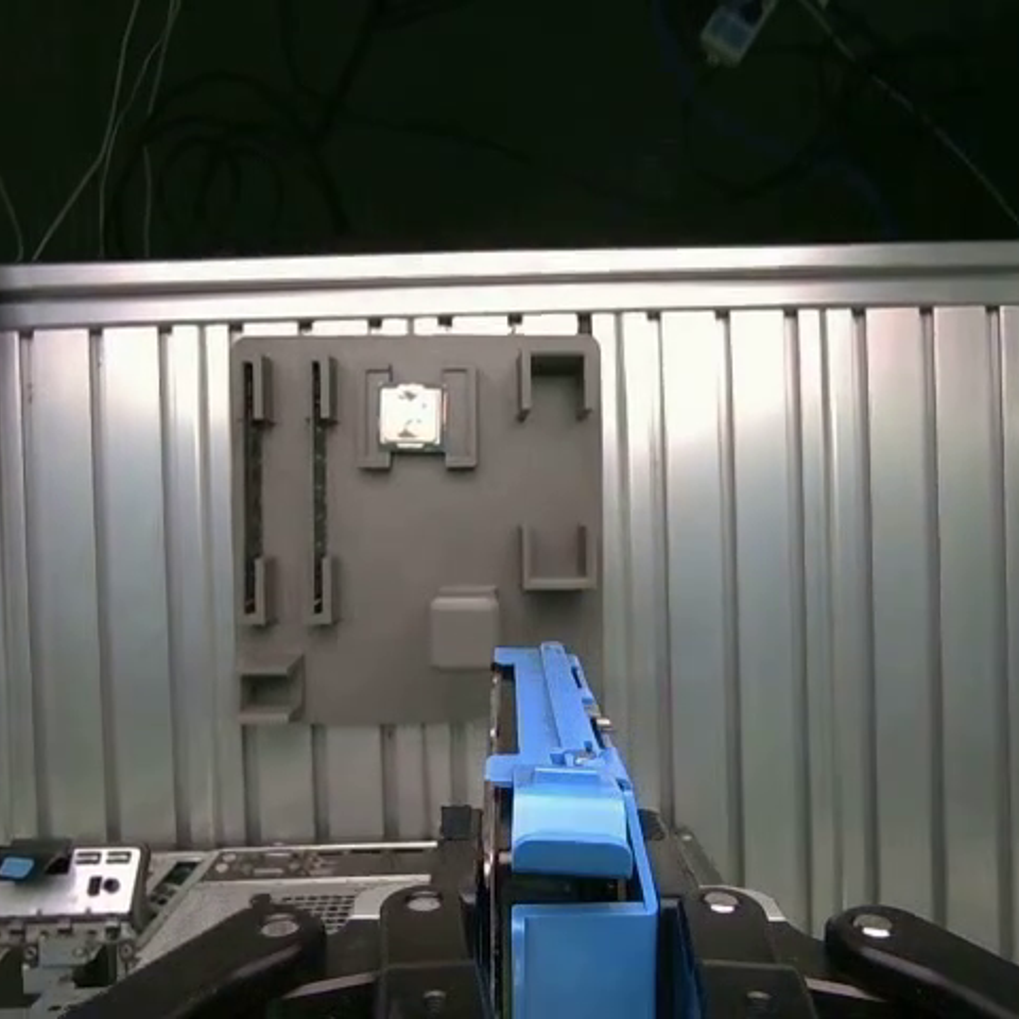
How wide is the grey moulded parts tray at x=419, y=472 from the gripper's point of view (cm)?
19.8 cm
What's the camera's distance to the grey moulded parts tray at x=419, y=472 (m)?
0.470 m
